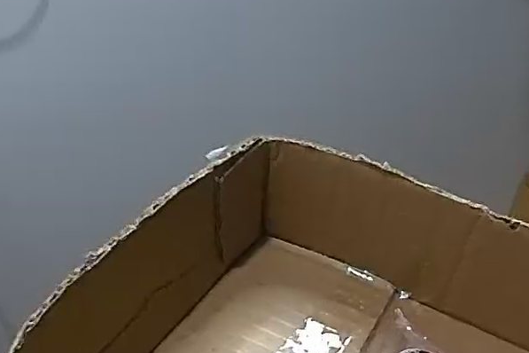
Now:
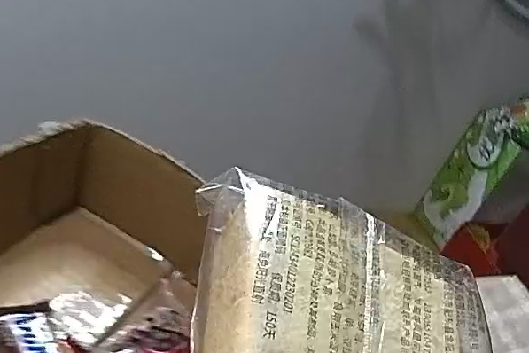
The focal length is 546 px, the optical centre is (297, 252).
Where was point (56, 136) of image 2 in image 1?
[227, 163]
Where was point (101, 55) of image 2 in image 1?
[237, 61]
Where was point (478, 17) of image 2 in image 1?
out of view
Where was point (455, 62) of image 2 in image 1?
out of view
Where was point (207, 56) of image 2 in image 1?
[350, 37]
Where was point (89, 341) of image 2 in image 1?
out of view
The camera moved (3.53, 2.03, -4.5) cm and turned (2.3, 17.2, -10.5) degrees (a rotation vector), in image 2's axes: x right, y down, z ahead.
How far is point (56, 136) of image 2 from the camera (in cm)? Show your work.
In image 1: (227, 163)
Lens distortion: too large to triangulate
Depth by eye ≈ 26.1 cm
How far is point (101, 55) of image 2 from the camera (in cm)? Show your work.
In image 1: (237, 61)
Lens distortion: too large to triangulate
Depth by eye ≈ 56.3 cm
